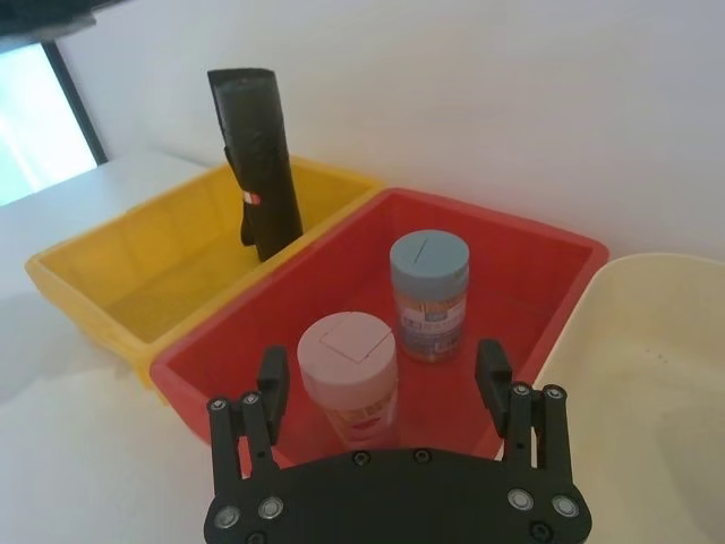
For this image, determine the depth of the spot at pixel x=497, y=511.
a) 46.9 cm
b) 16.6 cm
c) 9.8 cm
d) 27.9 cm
c)
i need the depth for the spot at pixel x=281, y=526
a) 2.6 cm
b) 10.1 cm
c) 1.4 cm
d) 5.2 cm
b)
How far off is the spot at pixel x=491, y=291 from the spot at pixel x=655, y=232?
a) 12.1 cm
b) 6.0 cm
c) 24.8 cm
a)
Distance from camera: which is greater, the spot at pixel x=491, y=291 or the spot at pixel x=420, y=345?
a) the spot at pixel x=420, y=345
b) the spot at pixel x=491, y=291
b)
